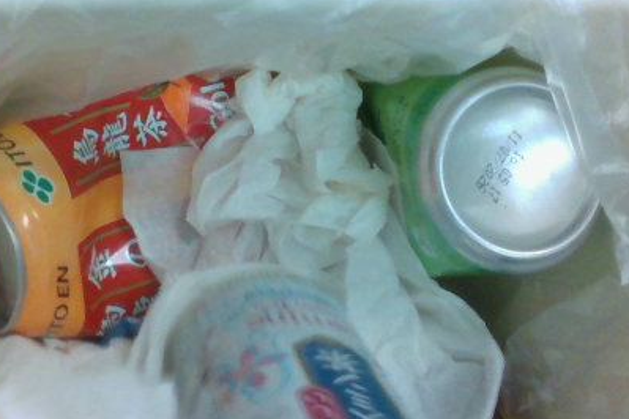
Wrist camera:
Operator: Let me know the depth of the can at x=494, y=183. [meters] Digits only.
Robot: 0.291
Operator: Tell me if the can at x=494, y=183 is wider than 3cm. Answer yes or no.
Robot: Yes
